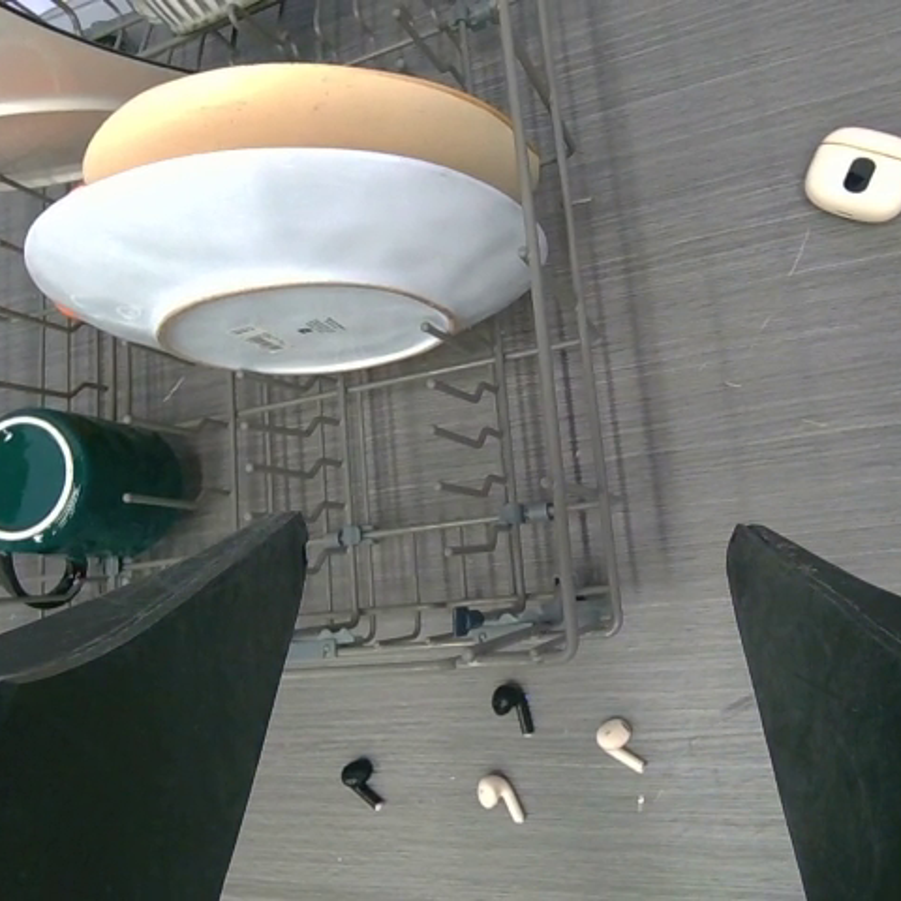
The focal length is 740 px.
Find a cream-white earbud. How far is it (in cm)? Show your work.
Pixel: (612, 733)
Edge pixels: (603, 724), (645, 766)
Apparent size = sqrt((645 - 603)^2 + (766 - 724)^2) = 59 px
True size: about 3.2 cm
Distance = focal length * true size / apparent size = 740 * 3.2 / 59 = 40.1 cm
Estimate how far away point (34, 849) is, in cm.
7.1
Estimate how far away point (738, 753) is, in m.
0.383
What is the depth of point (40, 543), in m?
0.399
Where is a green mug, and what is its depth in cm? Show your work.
Pixel: (55, 479)
Edge pixels: (19, 412), (114, 556)
Apparent size = sqrt((114 - 19)^2 + (556 - 412)^2) = 173 px
True size: about 10.0 cm
Distance = focal length * true size / apparent size = 740 * 10.0 / 173 = 42.8 cm
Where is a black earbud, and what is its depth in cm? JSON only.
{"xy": [509, 699], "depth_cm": 41.8}
